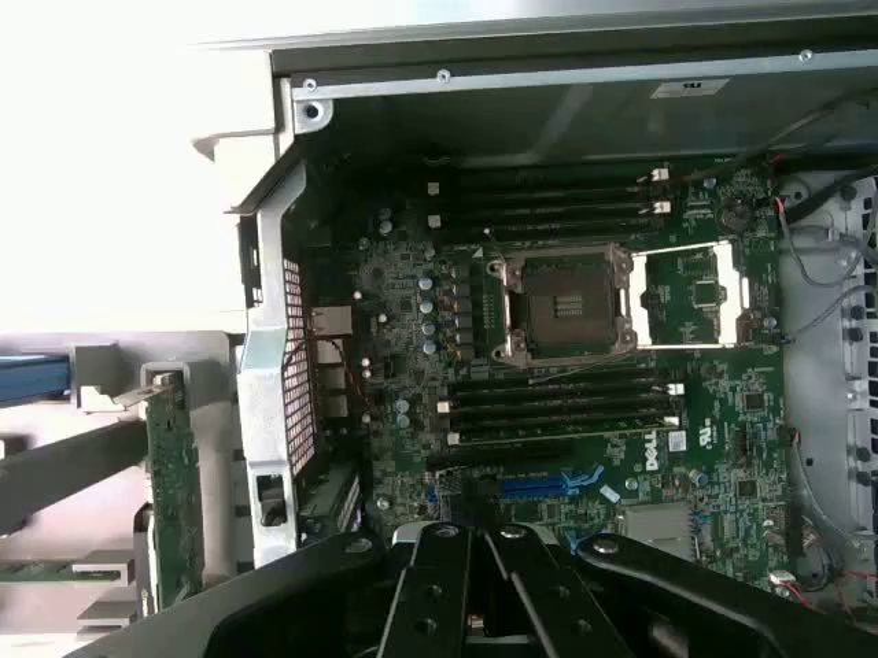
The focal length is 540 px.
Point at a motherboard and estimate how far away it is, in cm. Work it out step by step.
Location: (546, 342)
Endpoints: (538, 168), (547, 527)
Size in the image = √((547 - 538)² + (527 - 168)²) = 359 px
Real size ≈ 23.5 cm
Distance from the camera = focal length × real size / size in the image = 540 × 23.5 / 359 = 35.3 cm
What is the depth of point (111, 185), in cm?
36.5
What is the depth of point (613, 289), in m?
0.350
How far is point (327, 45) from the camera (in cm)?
19.6
